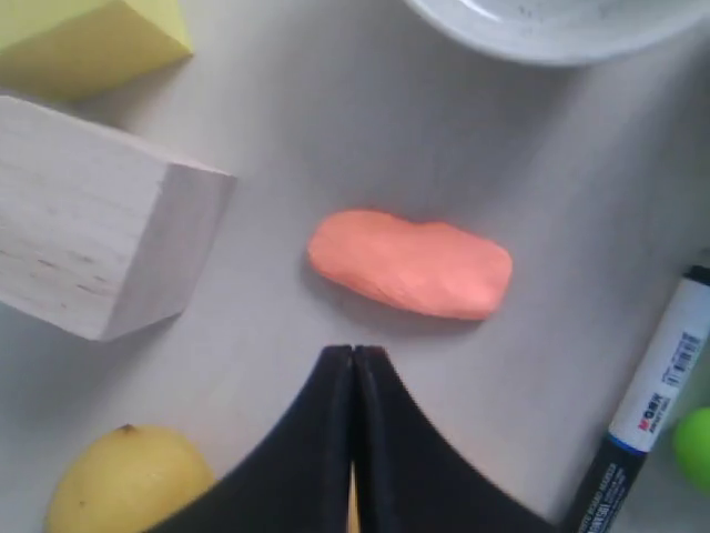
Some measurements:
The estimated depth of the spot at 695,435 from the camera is 0.19 m.
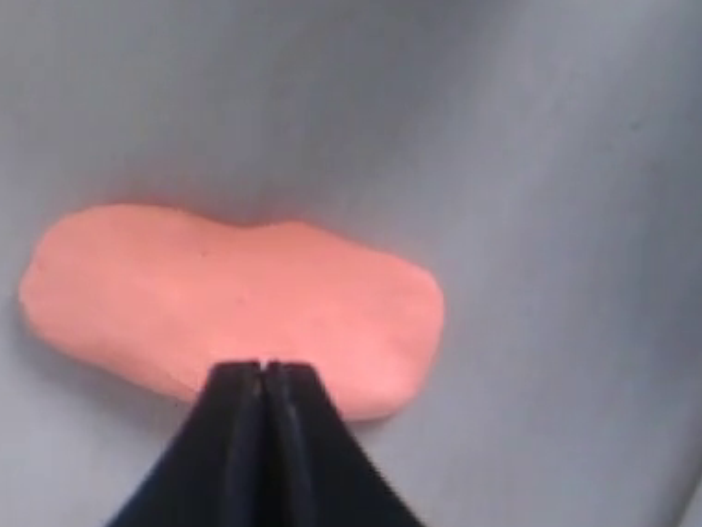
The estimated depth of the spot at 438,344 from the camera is 0.18 m.
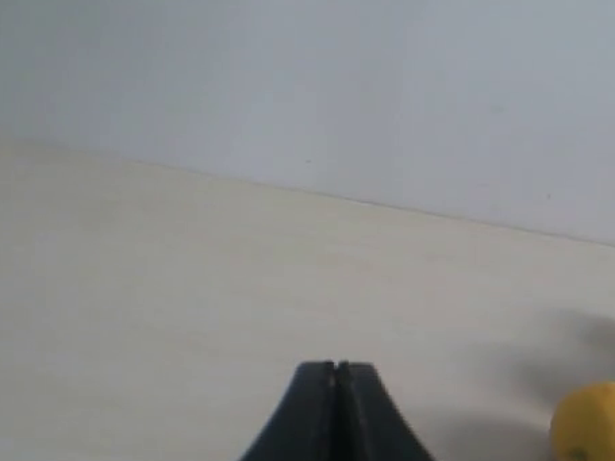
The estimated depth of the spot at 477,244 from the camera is 0.66 m.
